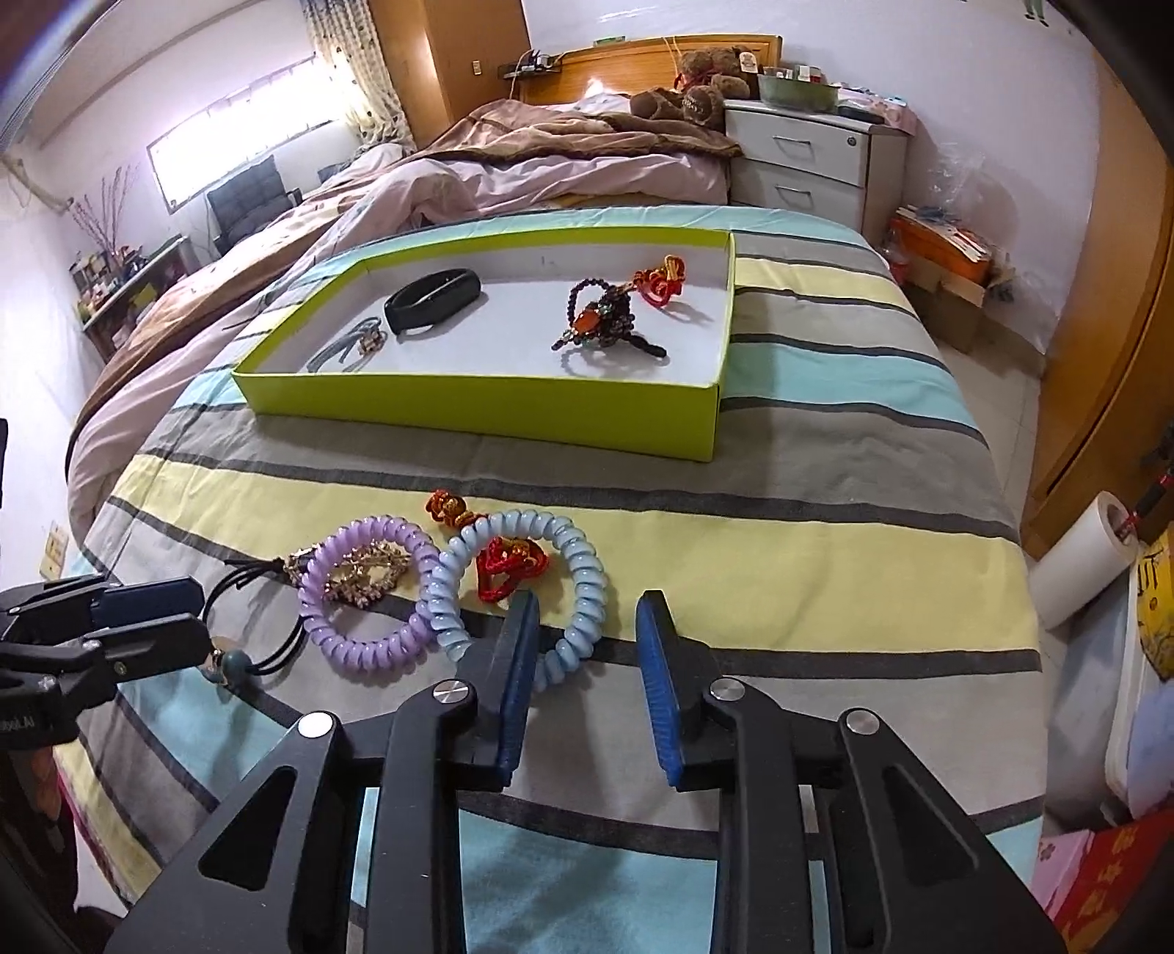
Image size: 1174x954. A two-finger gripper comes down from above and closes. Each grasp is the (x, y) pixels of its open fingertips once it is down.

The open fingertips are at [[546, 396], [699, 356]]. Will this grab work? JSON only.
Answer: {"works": false, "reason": "misses"}

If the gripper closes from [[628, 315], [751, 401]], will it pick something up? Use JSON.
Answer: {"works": false, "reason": "slips"}

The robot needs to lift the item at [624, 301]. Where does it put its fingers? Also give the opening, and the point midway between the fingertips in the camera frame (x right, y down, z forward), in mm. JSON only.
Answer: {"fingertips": [[572, 369], [639, 311]], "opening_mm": 54, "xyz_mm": [11, -71, 197]}

